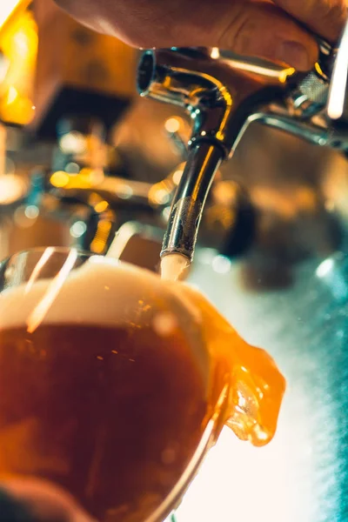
Q: I need the depth offset of the tap nozzle seen at [231, 116] relative to the point at [147, 371], please.
a. 0.063 m b. 0.092 m
A: a
Q: Give me the direct distance from the tap nozzle seen at [231, 116] to the metal pipe seen at [191, 199].
a. 0.095 m b. 0.448 m c. 0.043 m d. 0.206 m
A: c
Q: Quick one: how much further out is the point at [176, 96] than the point at [66, 380]?
a. 0.123 m b. 0.073 m c. 0.208 m
A: b
